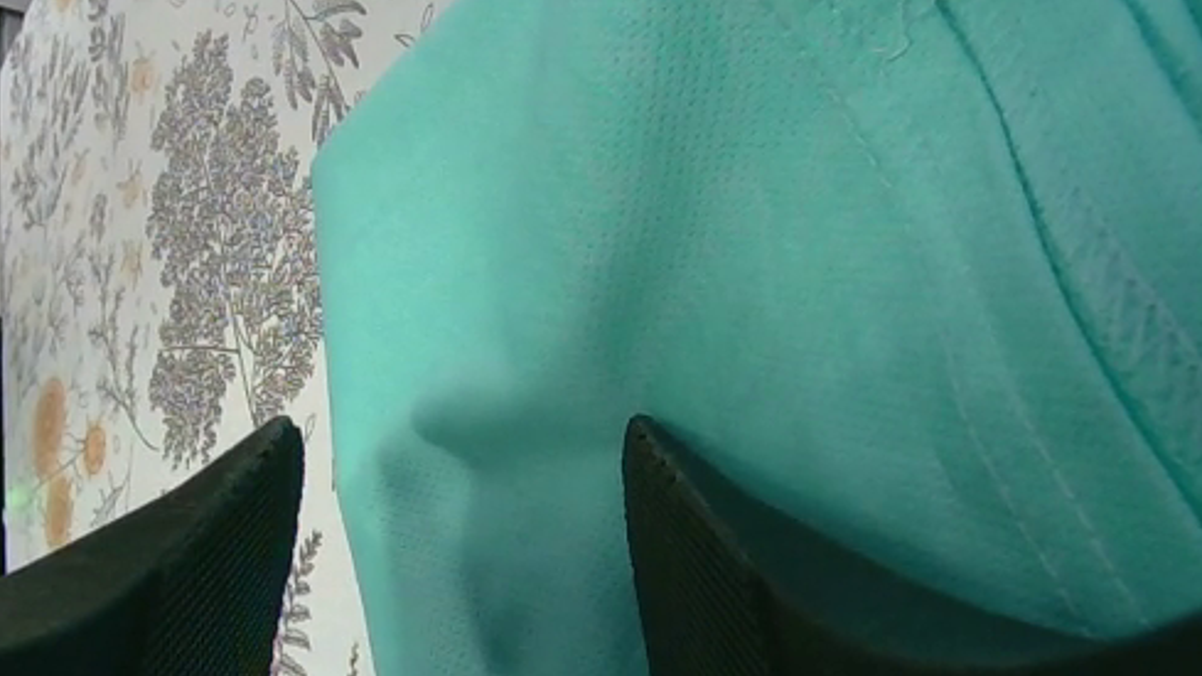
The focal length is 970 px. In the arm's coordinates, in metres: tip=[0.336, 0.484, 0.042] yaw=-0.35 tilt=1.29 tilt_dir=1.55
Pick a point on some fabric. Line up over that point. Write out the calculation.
Fabric: at (817, 148)
Spot straight below the gripper: (490, 441)
Gap right in the picture ~ 0.059 m
Gap up in the picture ~ 0.030 m
Picture right, in the arm's axes = (cos(yaw), sin(yaw)) = (cos(-0.35), sin(-0.35)) = (0.939, -0.343)
Picture up, in the arm's axes = (-sin(yaw), cos(yaw)) = (0.343, 0.939)
Move = gap right * picture right + gap up * picture up = 0.059 * (0.939, -0.343) + 0.030 * (0.343, 0.939) = (0.066, 0.008) m
Goal = tip + move = (0.336, 0.484) + (0.066, 0.008) = (0.402, 0.492) m
Length of the move = sqrt(0.066**2 + 0.008**2) = 0.066 m
Lined up already (within 0.02 m)? 0.066 >= 0.02, so no
